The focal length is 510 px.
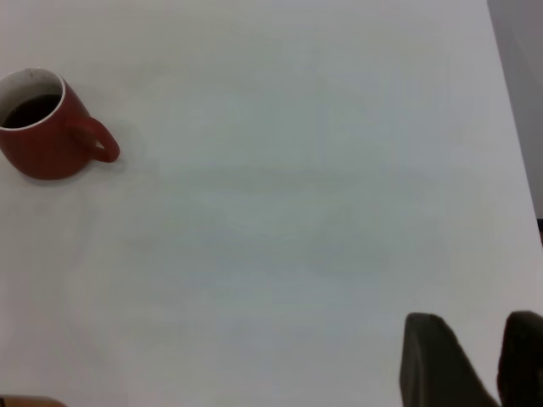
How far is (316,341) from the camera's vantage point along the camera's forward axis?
0.479 m

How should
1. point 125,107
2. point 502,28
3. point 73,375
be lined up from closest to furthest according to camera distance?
point 73,375 < point 125,107 < point 502,28

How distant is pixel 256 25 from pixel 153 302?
388 mm

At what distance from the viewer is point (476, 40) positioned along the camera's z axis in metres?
0.667

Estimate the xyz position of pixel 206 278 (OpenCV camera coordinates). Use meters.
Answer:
(-0.059, 0.070, 0.509)

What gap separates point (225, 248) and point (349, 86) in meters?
0.260

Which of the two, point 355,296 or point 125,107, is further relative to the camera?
point 125,107

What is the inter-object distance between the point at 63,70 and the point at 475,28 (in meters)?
0.527

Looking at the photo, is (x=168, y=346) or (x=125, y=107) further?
(x=125, y=107)

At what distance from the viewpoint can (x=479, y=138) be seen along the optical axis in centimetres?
59.2

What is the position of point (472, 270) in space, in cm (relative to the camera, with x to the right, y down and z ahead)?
(20.3, 6.2, 51.4)

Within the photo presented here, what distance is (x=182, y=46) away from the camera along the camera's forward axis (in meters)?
0.661

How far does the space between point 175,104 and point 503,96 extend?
392mm

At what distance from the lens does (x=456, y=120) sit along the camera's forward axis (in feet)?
1.982

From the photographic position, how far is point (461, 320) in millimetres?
490

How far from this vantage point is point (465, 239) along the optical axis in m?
0.531

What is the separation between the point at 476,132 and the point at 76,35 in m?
0.507

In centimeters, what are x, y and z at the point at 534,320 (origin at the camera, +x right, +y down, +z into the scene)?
(5.9, 2.5, 11.6)

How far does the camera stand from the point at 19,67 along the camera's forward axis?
64.2 centimetres

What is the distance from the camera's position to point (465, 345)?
478 millimetres

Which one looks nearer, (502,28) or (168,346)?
(168,346)

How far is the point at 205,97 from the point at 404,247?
0.290 metres

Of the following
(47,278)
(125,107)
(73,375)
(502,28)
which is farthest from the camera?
(502,28)
